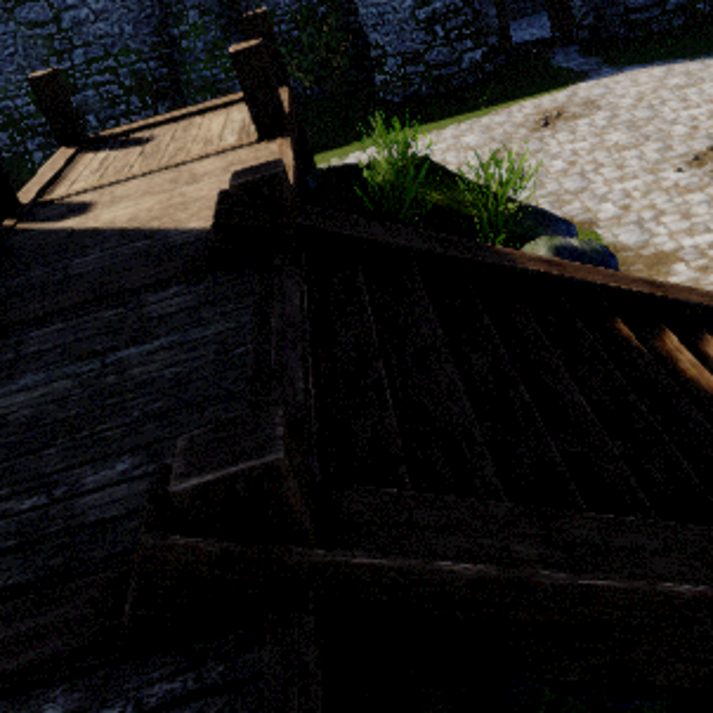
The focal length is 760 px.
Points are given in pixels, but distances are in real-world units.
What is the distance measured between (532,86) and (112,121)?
15.8 m

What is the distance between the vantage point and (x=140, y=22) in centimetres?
2630

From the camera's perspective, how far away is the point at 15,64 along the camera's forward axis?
26.8 m

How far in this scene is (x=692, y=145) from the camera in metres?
14.5

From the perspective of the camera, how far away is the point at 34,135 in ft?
92.4

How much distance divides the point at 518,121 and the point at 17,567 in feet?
58.3

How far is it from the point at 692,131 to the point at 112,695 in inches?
627

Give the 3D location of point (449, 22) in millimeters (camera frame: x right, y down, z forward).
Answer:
(3083, -11028, 23298)

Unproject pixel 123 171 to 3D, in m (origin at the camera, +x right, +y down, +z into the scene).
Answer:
(-2.72, -2.25, 8.91)

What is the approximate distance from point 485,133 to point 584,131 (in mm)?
2735

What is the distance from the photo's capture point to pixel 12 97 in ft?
89.8

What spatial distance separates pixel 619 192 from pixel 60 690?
13164 millimetres

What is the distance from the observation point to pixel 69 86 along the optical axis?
27.3m

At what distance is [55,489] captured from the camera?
3.66 m

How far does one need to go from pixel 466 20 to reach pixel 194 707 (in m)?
24.9

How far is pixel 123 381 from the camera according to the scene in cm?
433

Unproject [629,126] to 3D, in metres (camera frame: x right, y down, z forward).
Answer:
(6.27, -5.33, 16.30)

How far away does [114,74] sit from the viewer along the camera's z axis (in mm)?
27184
